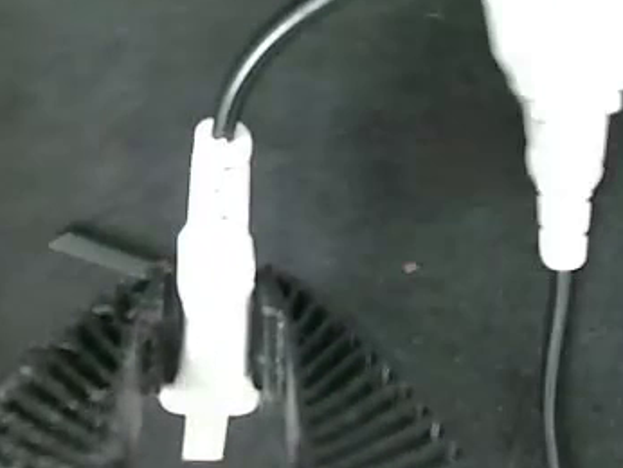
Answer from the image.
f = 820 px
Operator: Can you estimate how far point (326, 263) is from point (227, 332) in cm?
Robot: A straight line from point (227, 332) to point (326, 263) would be 5.2 cm long.
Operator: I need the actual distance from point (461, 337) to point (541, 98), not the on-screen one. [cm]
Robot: Between point (461, 337) and point (541, 98), the distance is 6.1 cm.
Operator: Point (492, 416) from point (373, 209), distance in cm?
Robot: The estimated distance from point (373, 209) to point (492, 416) is 5.5 cm.
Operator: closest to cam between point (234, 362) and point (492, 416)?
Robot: Of point (234, 362) and point (492, 416), the one in front from the camera's view is point (234, 362).
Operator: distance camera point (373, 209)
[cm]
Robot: Point (373, 209) sits 17.0 cm from the camera.
